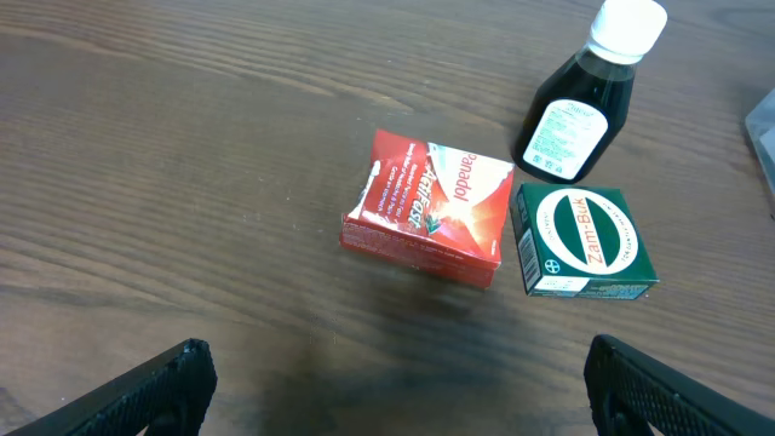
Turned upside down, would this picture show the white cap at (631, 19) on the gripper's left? yes
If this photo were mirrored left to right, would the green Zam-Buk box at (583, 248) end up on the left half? yes
